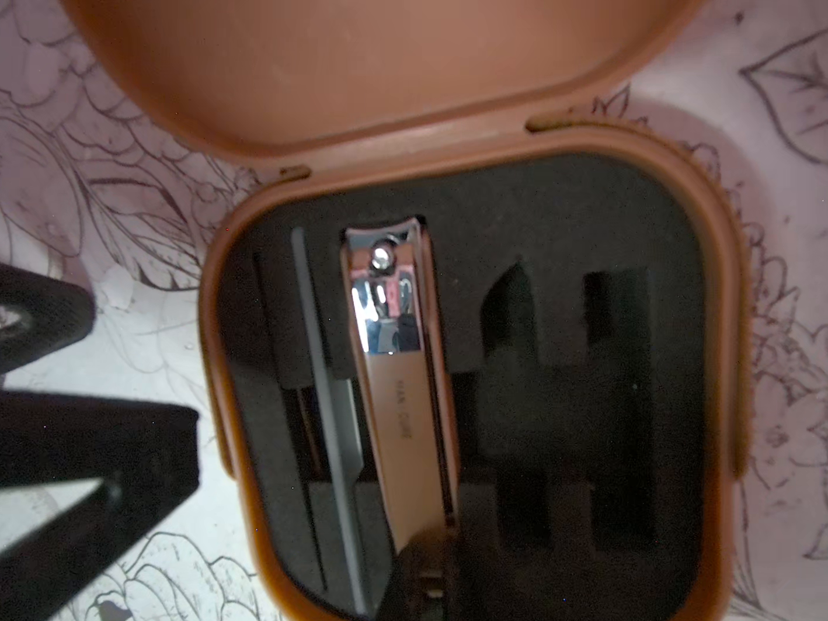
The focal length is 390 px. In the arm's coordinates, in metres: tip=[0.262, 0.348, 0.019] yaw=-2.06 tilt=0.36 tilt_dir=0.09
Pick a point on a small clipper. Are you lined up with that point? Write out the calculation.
Small clipper: at (384, 256)
Spot straight below the gripper: (434, 566)
Error right in the image ≈ -0.011 m
Error up in the image ≈ 0.069 m
Image right, in the arm's axes = (cos(yaw), sin(yaw)) = (cos(-2.06), sin(-2.06)) = (-0.470, -0.883)
Image up, in the arm's axes = (-sin(yaw), cos(yaw)) = (0.883, -0.470)
Move = error right × image right + error up × image up = -0.011 × (-0.470, -0.883) + 0.069 × (0.883, -0.470) = (0.066, -0.023) m
Target = tip + move = (0.262, 0.348) + (0.066, -0.023) = (0.328, 0.325) m
Length of the move = √(0.066² + (-0.023)²) = 0.070 m
Lined up (within 0.02 m)? 0.070 ≥ 0.02, so no
